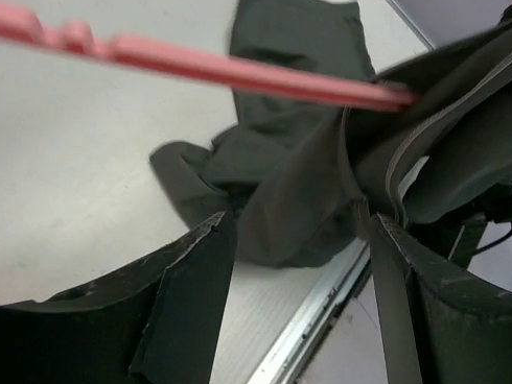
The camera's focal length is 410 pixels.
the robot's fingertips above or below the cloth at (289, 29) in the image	below
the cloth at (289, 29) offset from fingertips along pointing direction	0.38 m
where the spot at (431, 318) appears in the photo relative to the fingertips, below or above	below
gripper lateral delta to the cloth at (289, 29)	0.03 m to the left
